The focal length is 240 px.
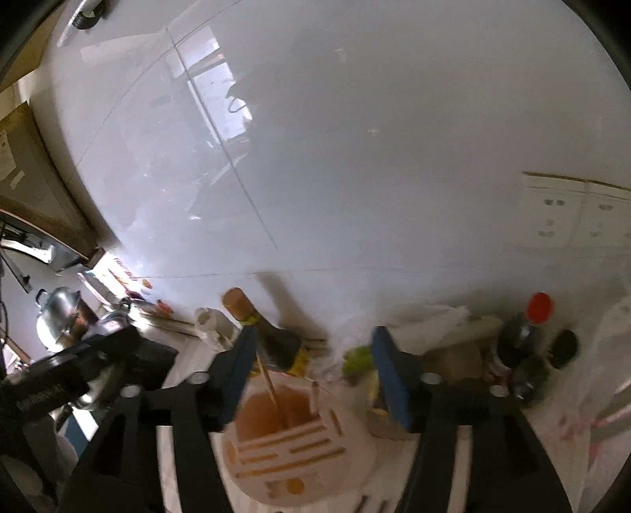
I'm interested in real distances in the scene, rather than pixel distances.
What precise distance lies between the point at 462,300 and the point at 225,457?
30.3 centimetres

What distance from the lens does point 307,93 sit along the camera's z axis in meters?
0.134

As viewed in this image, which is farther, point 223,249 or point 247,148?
point 223,249

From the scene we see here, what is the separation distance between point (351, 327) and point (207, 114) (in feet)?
1.027

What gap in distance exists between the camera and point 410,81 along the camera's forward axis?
11.1cm

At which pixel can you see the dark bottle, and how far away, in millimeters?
(272,336), 336 millimeters

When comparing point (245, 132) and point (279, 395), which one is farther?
point (279, 395)

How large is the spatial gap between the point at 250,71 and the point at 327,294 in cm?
25.1

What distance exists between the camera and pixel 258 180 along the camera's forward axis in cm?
20.0

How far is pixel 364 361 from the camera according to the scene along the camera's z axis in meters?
0.285

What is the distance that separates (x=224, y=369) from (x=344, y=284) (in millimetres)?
209

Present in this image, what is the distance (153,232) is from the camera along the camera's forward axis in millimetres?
299

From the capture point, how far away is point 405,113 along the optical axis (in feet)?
0.422

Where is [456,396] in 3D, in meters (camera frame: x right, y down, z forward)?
(0.045, 0.042, 0.063)

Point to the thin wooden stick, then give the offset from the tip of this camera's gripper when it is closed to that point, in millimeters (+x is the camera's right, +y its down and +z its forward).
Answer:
(272, 391), offset (-46, 84, 88)

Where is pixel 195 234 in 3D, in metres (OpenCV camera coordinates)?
(-0.156, -0.043, 0.279)

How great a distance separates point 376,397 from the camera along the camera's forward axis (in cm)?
25.0

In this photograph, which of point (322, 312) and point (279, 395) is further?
point (322, 312)

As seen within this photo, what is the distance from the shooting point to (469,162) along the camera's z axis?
0.452 ft

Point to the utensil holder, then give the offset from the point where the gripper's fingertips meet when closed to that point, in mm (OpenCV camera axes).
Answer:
(292, 442), offset (-25, 120, 50)
